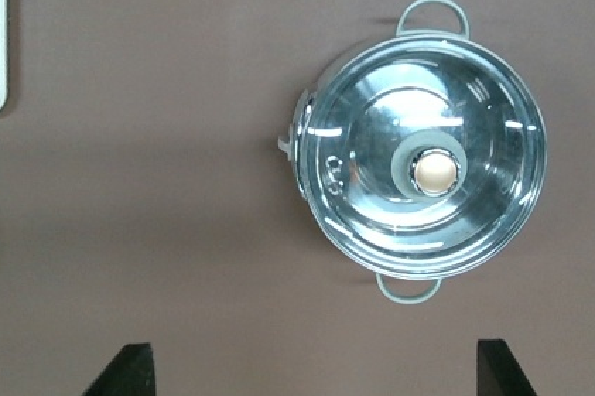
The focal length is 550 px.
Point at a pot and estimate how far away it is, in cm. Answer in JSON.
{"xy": [413, 146], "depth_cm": 49.0}
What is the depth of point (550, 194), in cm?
67.4
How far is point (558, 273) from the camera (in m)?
0.692
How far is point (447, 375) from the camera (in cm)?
70.6
